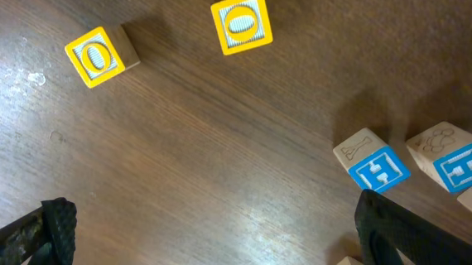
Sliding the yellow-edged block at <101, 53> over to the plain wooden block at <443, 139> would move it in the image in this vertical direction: down.
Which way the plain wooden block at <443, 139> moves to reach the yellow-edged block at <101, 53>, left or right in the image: left.
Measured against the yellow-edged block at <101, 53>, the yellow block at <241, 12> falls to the right in the image.
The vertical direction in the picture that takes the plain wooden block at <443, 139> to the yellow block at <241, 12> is up.
